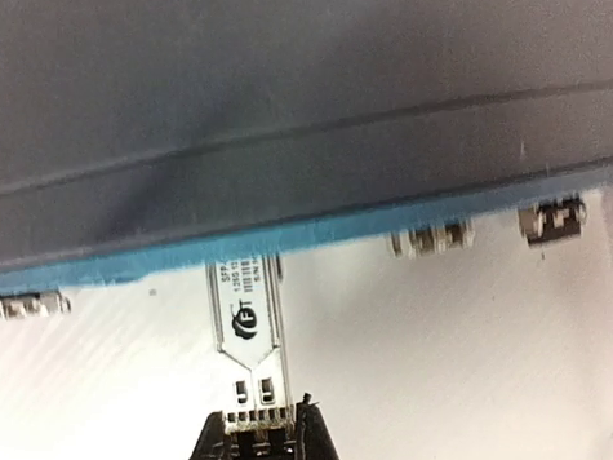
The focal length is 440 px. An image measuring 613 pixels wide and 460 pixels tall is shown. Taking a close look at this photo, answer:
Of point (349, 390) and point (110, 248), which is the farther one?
point (349, 390)

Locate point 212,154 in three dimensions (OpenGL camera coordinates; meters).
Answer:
(-0.017, 0.013, -0.077)

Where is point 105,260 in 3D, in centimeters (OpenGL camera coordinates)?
(-3.7, -0.6, -7.5)

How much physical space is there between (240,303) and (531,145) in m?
0.063

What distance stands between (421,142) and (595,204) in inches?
3.19

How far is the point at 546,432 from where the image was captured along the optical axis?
11.3 cm

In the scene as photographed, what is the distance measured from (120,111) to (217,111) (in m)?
0.019

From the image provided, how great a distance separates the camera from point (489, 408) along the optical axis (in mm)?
113

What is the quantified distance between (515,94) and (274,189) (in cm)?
5.0

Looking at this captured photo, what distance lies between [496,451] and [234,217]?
0.103 meters

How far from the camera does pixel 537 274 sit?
11.6 centimetres

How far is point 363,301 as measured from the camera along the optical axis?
11.6 centimetres

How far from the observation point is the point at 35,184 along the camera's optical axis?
76 mm

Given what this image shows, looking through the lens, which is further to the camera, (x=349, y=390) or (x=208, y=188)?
(x=349, y=390)

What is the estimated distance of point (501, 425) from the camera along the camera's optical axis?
0.371 feet

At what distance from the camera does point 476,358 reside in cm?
11.5

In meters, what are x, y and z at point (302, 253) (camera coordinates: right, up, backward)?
(-0.001, -0.006, -0.117)

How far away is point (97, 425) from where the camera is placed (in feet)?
0.371

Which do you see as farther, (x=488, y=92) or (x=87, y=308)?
(x=87, y=308)

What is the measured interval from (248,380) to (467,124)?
6.4 cm

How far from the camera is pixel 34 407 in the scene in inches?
4.47
